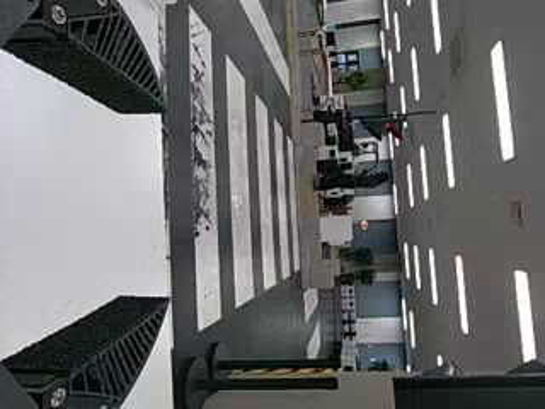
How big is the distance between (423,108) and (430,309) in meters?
4.651

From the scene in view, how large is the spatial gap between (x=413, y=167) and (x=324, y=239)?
10.743 feet

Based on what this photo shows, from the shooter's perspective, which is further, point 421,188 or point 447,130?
point 421,188

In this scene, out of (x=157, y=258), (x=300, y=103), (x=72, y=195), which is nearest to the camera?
(x=72, y=195)

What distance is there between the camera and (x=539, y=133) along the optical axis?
3.078m

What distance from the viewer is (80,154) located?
1.534ft

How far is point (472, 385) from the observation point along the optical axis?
52.94 inches

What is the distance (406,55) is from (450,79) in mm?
4140

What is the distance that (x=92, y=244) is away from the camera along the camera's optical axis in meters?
0.475

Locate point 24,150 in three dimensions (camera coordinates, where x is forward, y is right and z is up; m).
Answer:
(0.392, -0.251, 0.055)

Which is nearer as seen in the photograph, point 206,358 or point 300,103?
point 206,358

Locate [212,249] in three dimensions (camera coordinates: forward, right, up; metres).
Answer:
(2.751, -0.436, -0.331)

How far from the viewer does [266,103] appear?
15.577 ft

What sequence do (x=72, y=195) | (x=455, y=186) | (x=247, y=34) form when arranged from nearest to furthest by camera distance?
(x=72, y=195)
(x=247, y=34)
(x=455, y=186)

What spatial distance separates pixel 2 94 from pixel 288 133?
5.945 meters

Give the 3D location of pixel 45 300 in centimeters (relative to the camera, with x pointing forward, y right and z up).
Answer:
(40.2, -23.7, -10.1)

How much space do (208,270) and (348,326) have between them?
11.939 m

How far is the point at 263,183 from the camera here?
433.5 centimetres

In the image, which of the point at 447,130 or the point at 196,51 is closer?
the point at 196,51

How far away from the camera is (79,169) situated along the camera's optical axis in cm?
46.4

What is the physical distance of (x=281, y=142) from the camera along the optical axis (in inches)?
220.23

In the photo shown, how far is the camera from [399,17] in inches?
395.69

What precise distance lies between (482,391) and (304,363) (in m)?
1.368
